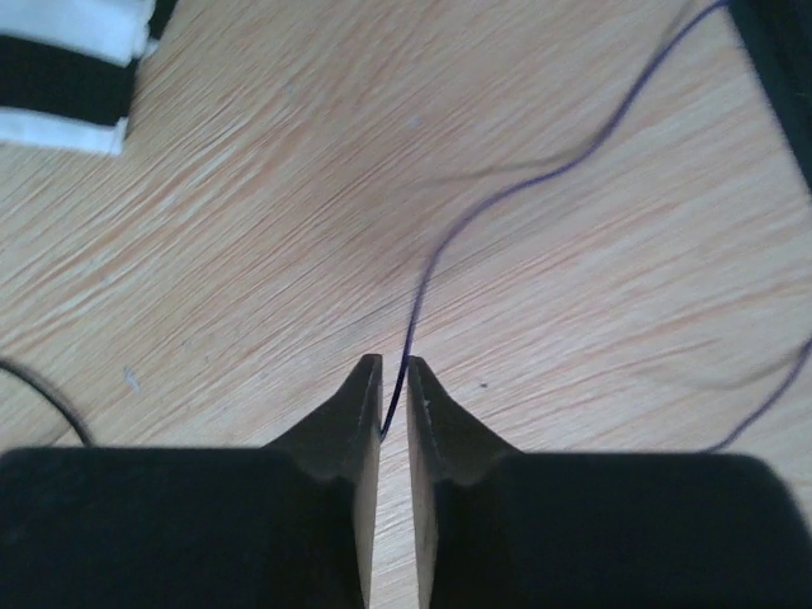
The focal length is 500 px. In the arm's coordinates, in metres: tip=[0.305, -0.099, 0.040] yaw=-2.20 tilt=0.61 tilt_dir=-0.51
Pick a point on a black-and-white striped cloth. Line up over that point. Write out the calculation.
Black-and-white striped cloth: pixel (71, 53)
Going straight down, the gripper lands at: (401, 334)
Offset right in the image ≈ -0.086 m
Offset up in the image ≈ 0.089 m
Image right, in the arm's axes = (cos(yaw), sin(yaw)) = (cos(-2.20), sin(-2.20)) = (-0.589, -0.808)
Image up, in the arm's axes = (-sin(yaw), cos(yaw)) = (0.808, -0.589)
Move = offset right · image right + offset up · image up = -0.086 · (-0.589, -0.808) + 0.089 · (0.808, -0.589) = (0.123, 0.017) m
Goal = tip + move = (0.305, -0.099) + (0.123, 0.017) = (0.428, -0.082) m
Distance to move = √(0.123² + 0.017²) = 0.124 m
Lined up to begin with (within 0.02 m)? 0.124 ≥ 0.02, so no
